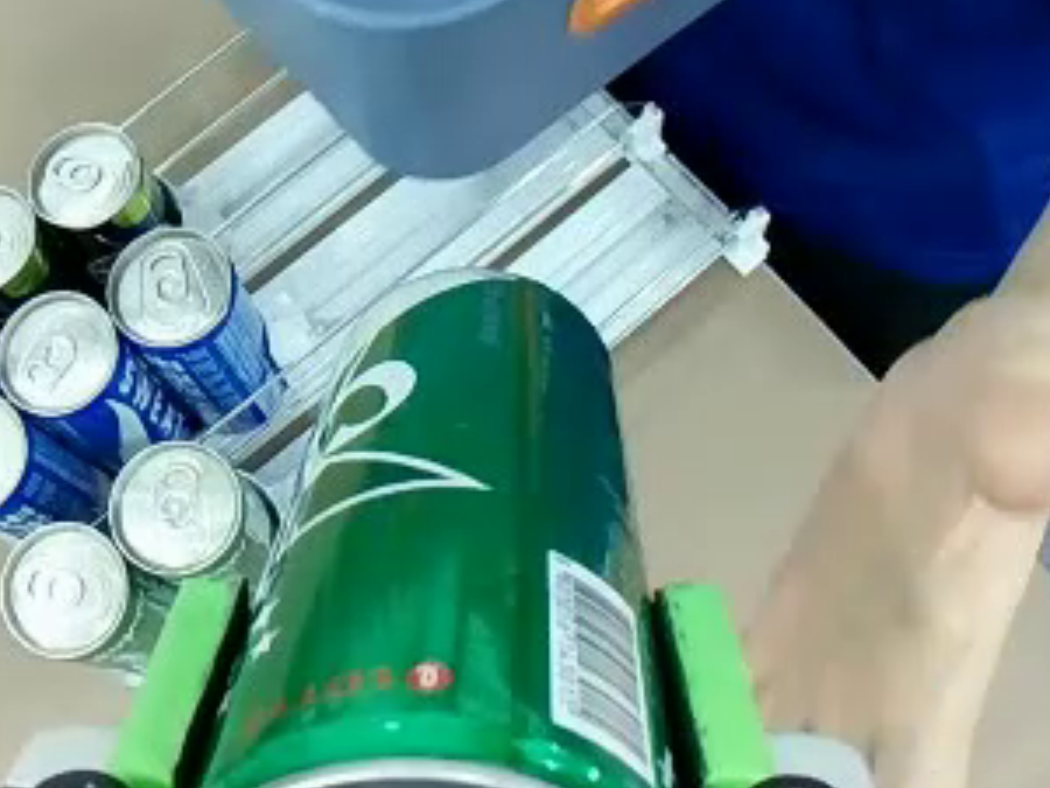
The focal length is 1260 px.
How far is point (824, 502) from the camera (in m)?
0.300
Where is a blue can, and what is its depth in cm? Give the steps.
Pixel: (183, 306)
Edges: (156, 370), (245, 292)
Apparent size = sqrt((245 - 156)^2 + (370 - 292)^2) = 118 px
Real size ≈ 4.8 cm
Depth = focal length * real size / apparent size = 1260 * 4.8 / 118 = 51.3 cm
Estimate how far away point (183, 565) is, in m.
0.457
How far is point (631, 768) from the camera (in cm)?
10.5
